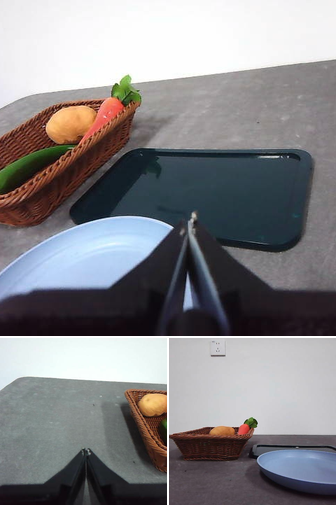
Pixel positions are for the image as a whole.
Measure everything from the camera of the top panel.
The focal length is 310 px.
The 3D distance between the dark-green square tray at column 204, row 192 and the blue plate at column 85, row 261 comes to 14.6 cm.
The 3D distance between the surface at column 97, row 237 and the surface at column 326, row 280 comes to 21.6 cm.
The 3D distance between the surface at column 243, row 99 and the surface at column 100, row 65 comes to 46.0 cm.
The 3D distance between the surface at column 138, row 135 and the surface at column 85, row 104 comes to 11.0 cm.
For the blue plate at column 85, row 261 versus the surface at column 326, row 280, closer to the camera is the surface at column 326, row 280.
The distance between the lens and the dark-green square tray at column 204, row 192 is 36.1 cm.
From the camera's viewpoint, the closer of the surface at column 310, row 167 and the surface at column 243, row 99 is the surface at column 310, row 167.
